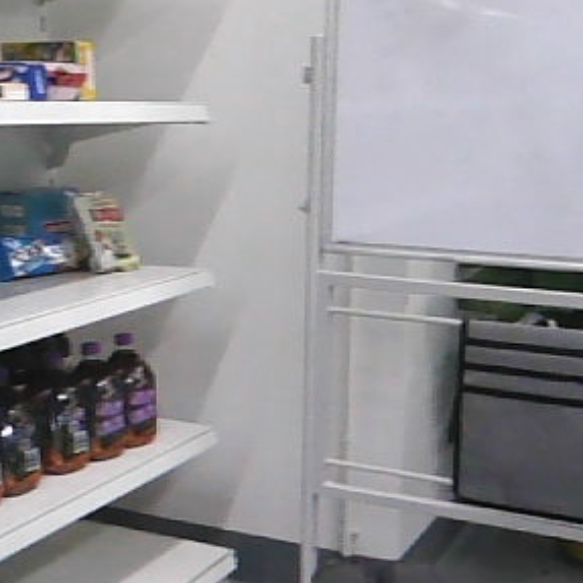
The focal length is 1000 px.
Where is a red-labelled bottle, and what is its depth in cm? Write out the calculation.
Position in the image: (135, 376)
Edge pixels: (125, 331), (146, 443)
Span in the image = sqrt((146 - 125)^2 + (443 - 331)^2) = 114 px
Real span ≈ 20.1 cm
Distance = focal length * real span / span in the image = 1000 * 20.1 / 114 = 176.3 cm
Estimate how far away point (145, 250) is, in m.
2.09
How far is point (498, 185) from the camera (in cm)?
143.6
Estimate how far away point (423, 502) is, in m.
1.59
